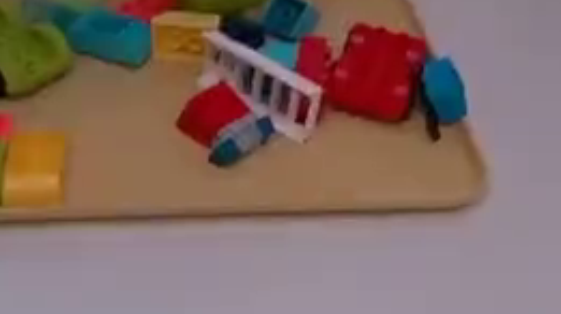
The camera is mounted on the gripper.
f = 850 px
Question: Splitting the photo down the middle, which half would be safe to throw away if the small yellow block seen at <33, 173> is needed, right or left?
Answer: Right.

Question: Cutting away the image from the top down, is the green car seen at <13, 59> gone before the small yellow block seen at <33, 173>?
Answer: Yes.

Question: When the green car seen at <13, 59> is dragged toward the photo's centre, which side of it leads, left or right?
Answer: Right.

